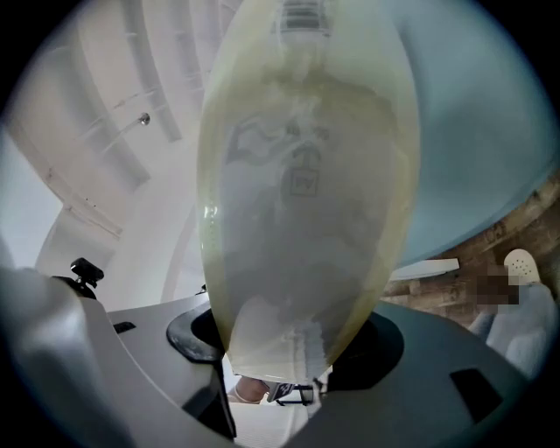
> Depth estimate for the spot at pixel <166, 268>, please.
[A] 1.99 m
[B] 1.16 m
B
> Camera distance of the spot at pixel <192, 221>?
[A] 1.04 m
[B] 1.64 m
B
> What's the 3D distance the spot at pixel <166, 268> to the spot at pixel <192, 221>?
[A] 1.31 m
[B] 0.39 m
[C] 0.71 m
C
